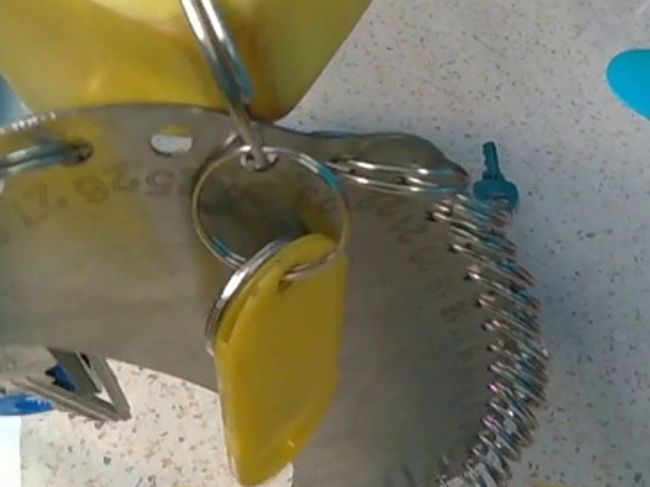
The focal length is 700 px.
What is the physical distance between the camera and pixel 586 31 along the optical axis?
499 millimetres

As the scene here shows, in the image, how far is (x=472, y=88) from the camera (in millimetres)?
452

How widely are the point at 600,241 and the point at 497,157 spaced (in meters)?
0.08

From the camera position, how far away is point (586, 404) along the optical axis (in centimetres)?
31.7

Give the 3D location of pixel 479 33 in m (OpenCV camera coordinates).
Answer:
(0.108, -0.147, 0.488)

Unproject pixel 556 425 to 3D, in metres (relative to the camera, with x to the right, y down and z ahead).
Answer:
(0.105, 0.083, 0.310)

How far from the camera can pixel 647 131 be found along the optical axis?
43.6cm

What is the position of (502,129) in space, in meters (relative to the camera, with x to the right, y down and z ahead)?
(0.110, -0.070, 0.429)

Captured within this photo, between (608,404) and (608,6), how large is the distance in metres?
0.33

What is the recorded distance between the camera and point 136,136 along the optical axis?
70mm

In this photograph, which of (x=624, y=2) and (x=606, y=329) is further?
(x=624, y=2)

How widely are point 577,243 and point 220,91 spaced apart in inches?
13.53

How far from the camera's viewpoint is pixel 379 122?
42.7 cm

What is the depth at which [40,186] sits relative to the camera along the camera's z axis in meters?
0.07

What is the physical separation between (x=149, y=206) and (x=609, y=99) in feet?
1.45

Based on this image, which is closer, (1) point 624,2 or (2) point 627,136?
(2) point 627,136

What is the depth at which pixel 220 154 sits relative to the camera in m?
0.07

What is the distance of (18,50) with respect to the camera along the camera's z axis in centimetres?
7.4

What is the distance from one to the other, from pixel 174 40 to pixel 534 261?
329 mm

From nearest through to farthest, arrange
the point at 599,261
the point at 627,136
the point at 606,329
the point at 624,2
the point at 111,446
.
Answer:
the point at 111,446 → the point at 606,329 → the point at 599,261 → the point at 627,136 → the point at 624,2

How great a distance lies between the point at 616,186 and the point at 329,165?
1.216 ft

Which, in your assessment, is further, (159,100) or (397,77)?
(397,77)

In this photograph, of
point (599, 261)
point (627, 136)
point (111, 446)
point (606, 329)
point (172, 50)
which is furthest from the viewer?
point (627, 136)
